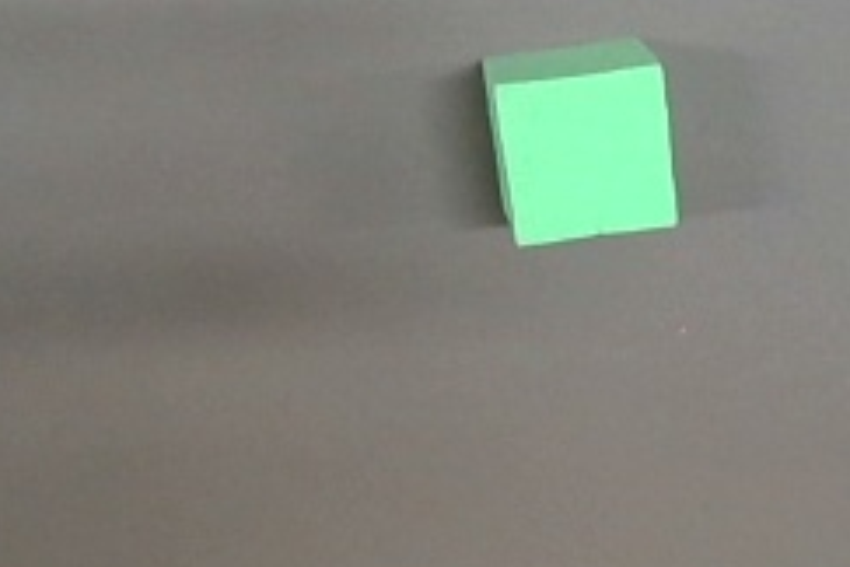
Can I get the width of the green cube?
(a) 217 mm
(b) 408 mm
(c) 116 mm
(d) 62 mm
Answer:
d
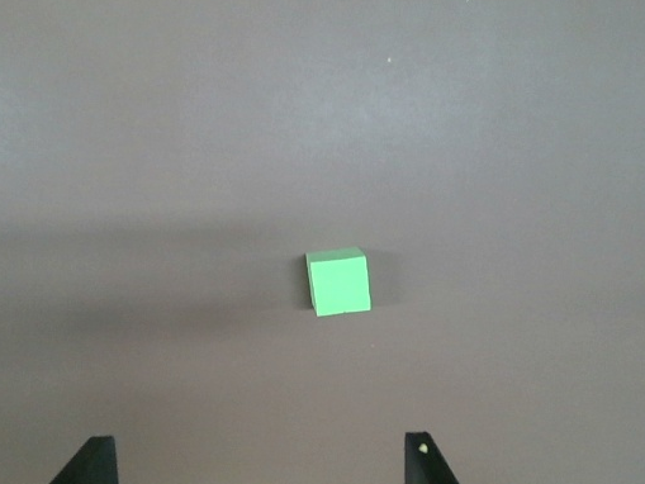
Can I get the width of the single green cube?
(a) 63 mm
(b) 43 mm
(c) 93 mm
Answer:
a
